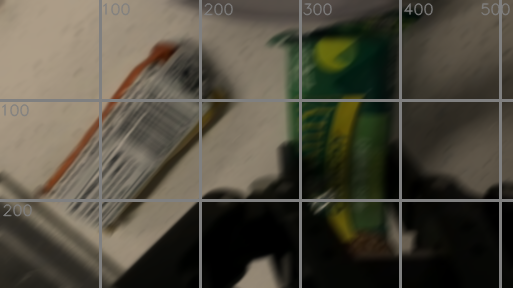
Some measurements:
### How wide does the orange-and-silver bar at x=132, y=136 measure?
roughly 39 millimeters

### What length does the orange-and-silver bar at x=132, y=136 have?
roughly 107 millimeters

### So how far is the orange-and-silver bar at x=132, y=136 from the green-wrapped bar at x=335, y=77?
roughly 104 millimeters

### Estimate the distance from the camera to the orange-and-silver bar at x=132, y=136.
roughly 188 millimeters

